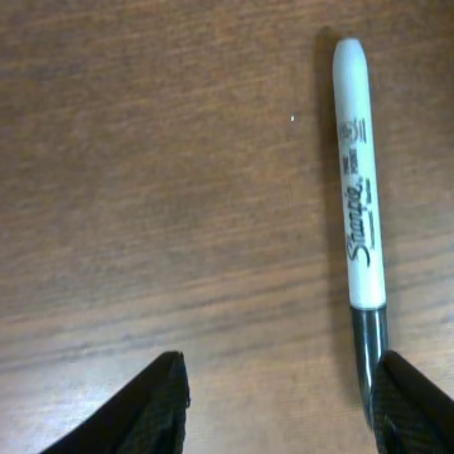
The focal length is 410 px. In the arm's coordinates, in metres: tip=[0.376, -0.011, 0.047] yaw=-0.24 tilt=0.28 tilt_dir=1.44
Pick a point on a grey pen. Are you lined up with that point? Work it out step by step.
Grey pen: at (352, 90)
Where the gripper would land: (288, 294)
Offset right in the picture ≈ 0.019 m
Offset up in the picture ≈ 0.070 m
Picture right, in the arm's axes = (cos(yaw), sin(yaw)) = (cos(-0.24), sin(-0.24)) = (0.971, -0.238)
Picture up, in the arm's axes = (-sin(yaw), cos(yaw)) = (0.238, 0.971)
Move = offset right × picture right + offset up × picture up = 0.019 × (0.971, -0.238) + 0.070 × (0.238, 0.971) = (0.035, 0.063) m
New position = tip + move = (0.376, -0.011) + (0.035, 0.063) = (0.411, 0.052) m
Distance to move = √(0.035² + 0.063²) = 0.072 m
Lined up (within 0.02 m)? 0.072 ≥ 0.02, so no
